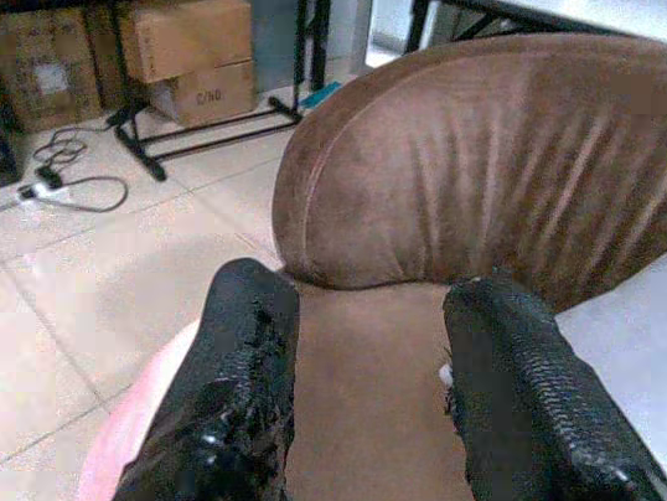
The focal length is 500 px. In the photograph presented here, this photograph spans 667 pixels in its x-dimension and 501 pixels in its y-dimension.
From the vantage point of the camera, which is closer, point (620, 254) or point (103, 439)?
point (620, 254)

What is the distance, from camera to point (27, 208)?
57.07 inches

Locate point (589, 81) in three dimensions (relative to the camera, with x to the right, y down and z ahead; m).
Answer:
(0.338, -0.223, 0.659)

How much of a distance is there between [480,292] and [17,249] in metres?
1.491

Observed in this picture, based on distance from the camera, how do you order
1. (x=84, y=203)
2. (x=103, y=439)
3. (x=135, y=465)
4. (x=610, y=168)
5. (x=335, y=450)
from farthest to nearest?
(x=84, y=203), (x=103, y=439), (x=610, y=168), (x=335, y=450), (x=135, y=465)

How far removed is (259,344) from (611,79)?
727mm

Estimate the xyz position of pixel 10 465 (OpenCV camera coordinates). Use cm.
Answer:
(-56.9, 38.0, 89.0)

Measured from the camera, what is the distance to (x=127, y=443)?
0.636 m

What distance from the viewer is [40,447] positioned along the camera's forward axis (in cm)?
91.9

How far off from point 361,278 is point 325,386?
20.6cm

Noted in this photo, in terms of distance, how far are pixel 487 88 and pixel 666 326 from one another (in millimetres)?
384

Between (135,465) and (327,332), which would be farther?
(327,332)

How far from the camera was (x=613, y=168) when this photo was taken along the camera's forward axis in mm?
641

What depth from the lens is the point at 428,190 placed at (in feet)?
2.307

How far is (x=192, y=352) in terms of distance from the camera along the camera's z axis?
7.0cm

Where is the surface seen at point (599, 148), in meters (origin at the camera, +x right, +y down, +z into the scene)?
(0.345, -0.132, 0.648)

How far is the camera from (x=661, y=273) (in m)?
0.497

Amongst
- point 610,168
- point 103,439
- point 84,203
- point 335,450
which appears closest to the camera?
point 335,450

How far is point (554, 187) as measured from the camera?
0.674 metres

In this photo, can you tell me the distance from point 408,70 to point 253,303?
67.9cm

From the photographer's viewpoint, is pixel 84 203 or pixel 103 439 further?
pixel 84 203

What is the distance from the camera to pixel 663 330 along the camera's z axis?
44.7cm

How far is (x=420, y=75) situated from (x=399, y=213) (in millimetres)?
192
